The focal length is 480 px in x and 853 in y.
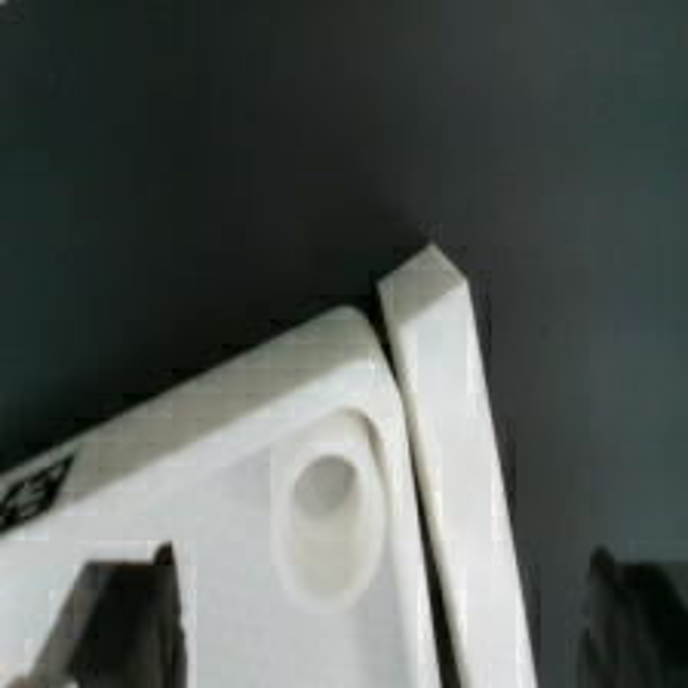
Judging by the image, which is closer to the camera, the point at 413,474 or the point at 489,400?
the point at 413,474

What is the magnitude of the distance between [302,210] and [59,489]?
0.083 metres

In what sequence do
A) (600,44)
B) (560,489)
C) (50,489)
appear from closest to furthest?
(50,489)
(600,44)
(560,489)

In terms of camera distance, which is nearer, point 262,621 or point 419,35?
point 419,35

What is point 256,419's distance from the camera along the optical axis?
13.2 centimetres

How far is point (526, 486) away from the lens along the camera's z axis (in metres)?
0.183

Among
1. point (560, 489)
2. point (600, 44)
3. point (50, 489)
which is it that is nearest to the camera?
point (50, 489)

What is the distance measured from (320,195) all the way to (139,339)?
0.062 meters

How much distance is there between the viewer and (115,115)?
5.51 inches

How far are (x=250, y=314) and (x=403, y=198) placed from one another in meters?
0.054

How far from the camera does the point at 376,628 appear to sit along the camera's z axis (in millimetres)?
180

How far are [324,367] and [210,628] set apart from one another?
74 millimetres

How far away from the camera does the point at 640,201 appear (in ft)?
0.559

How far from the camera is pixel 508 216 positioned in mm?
164

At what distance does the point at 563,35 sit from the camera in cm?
15.6

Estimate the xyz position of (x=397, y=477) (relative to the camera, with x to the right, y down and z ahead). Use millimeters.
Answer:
(14, 23, 142)

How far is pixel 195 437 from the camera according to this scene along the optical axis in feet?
0.433

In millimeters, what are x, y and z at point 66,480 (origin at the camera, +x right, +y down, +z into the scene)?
(-80, 23, 138)

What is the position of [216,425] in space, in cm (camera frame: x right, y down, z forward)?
(-3.6, 1.3, 13.3)

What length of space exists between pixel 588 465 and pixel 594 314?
0.034 m

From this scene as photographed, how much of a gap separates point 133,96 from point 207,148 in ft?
0.070

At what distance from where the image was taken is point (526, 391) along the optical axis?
17.7 centimetres

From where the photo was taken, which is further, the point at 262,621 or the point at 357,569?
the point at 262,621
